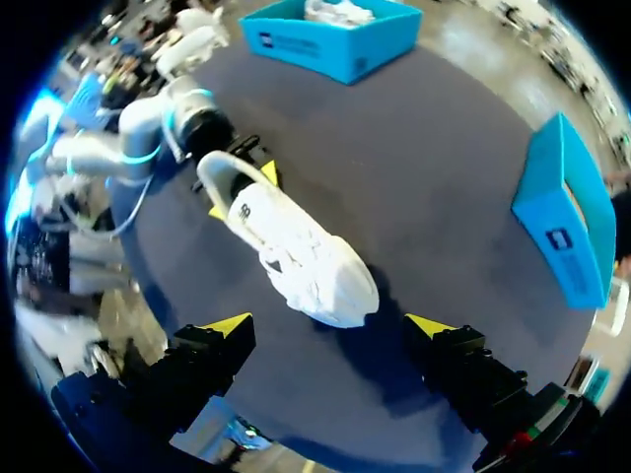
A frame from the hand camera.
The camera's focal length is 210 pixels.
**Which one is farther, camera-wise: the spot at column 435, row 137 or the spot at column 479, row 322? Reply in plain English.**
The spot at column 435, row 137 is the farther one.

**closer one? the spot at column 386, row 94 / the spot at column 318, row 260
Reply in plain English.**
That would be the spot at column 318, row 260.

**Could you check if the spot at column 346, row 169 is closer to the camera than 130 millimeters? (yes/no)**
No

